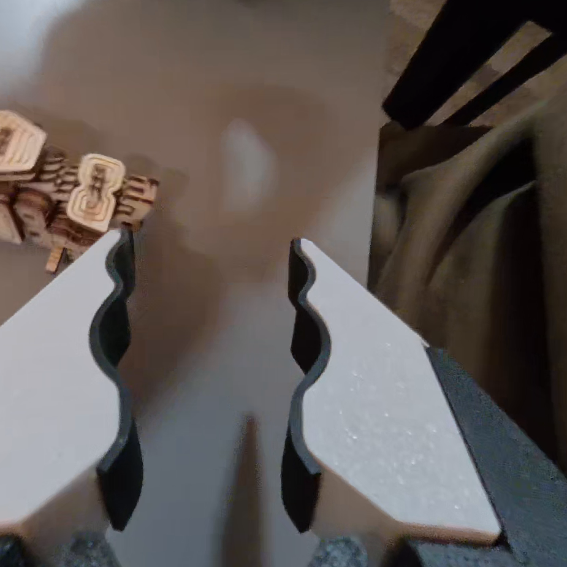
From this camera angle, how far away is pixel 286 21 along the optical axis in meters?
0.243

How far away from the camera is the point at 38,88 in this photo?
16.9 centimetres

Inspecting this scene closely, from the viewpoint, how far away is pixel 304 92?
0.234m

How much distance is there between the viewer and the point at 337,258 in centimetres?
21.3

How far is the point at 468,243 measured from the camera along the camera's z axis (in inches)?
8.73
